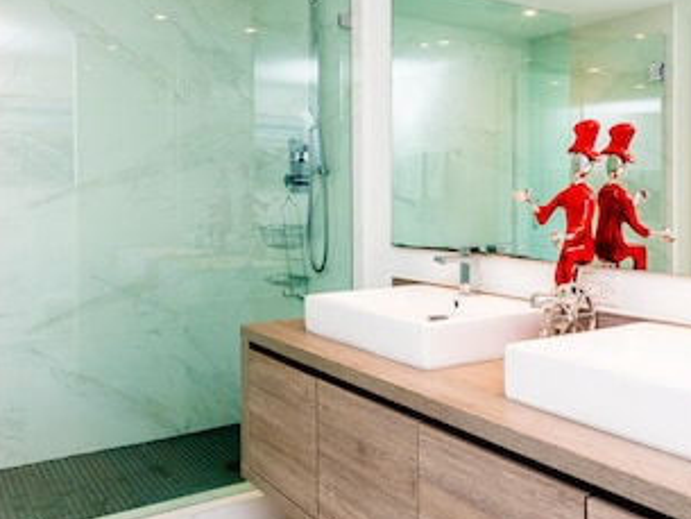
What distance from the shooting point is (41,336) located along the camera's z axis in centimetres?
251

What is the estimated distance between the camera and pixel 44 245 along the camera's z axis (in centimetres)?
245

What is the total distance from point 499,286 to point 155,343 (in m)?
1.29

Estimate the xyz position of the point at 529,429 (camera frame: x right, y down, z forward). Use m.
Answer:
(0.32, 0.29, 1.34)

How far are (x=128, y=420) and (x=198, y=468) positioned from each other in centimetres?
32

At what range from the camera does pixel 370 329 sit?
6.33ft

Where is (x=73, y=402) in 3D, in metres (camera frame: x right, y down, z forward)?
(-0.97, 0.50, 2.60)

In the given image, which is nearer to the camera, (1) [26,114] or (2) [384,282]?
(1) [26,114]

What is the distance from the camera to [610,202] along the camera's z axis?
188cm

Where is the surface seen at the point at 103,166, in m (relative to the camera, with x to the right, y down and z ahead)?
(-0.86, -0.33, 2.49)

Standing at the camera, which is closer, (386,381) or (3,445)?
(386,381)

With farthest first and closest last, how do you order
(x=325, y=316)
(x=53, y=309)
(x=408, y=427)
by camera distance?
(x=53, y=309), (x=325, y=316), (x=408, y=427)

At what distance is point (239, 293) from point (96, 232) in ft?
1.94

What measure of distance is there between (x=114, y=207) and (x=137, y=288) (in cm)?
32

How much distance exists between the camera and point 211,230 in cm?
273

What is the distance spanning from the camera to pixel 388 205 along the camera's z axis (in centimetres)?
274

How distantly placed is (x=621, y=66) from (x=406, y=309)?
0.95m

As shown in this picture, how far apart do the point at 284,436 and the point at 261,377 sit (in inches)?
8.1

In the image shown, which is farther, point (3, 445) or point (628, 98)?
point (3, 445)

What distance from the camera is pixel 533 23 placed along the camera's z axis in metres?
2.10

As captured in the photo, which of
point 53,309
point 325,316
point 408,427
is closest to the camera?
point 408,427

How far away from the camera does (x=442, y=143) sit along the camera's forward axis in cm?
251

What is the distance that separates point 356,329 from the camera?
1.98 metres
